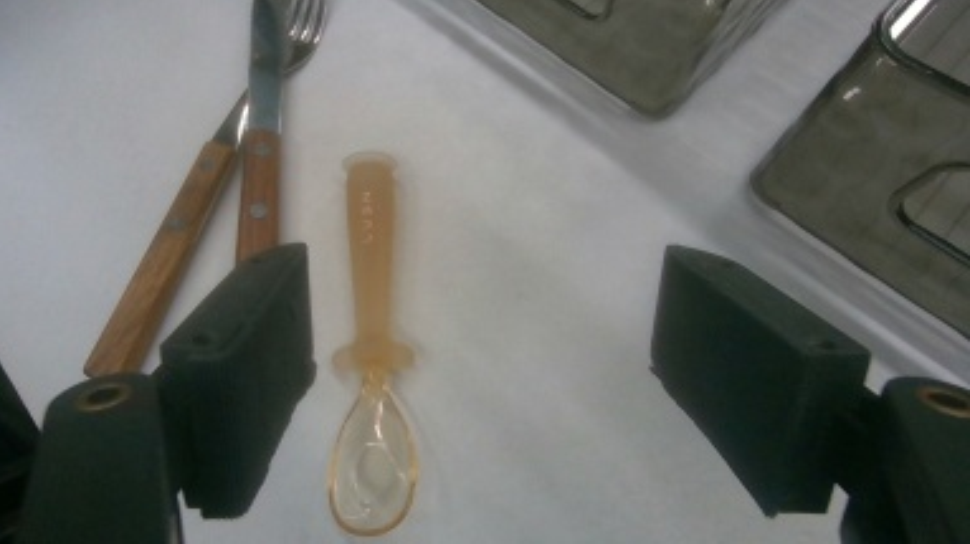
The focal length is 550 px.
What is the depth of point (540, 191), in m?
0.211
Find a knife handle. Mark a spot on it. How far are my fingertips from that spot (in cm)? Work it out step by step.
Where the fingertips would meet: at (475, 272), depth: about 11.2 cm
Knife handle: at (117, 355), depth: about 19.0 cm
Forward = object depth - fingertip depth = 19.0 - 11.2 = 7.8 cm
Right of the fingertips: about -11.8 cm
Down from the fingertips: about 3.3 cm
Straight-line distance = sqrt(forward^2 + right^2 + down^2) = sqrt(7.8^2 + (-11.8)^2 + 3.3^2) = 14.5 cm
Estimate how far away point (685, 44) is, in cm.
17.9
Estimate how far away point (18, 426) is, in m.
0.230
